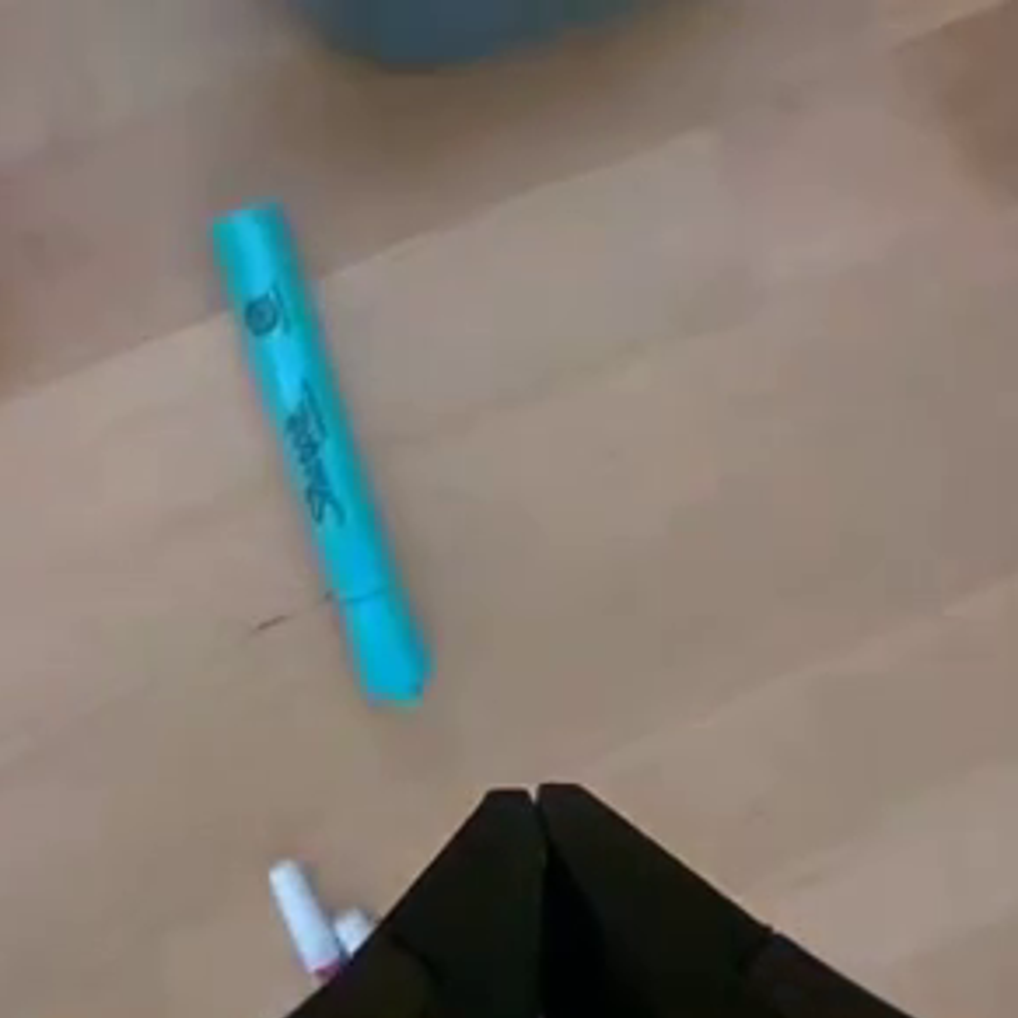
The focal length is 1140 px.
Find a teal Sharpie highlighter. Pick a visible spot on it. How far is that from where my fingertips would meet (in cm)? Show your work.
Where the fingertips would meet: at (497, 839), depth ≈ 11.0 cm
Teal Sharpie highlighter: at (285, 337), depth ≈ 25.8 cm
Ahead = object depth − fingertip depth = 25.8 − 11.0 = 14.8 cm
Right of the fingertips ≈ -3.4 cm
Down from the fingertips ≈ -8.8 cm
Straight-line distance = √(ahead² + right² + down²) = √(14.8² + (-3.4)² + (-8.8)²) = 17.6 cm
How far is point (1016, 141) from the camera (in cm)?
29.2
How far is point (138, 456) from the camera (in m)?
0.271
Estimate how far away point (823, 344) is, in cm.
29.3
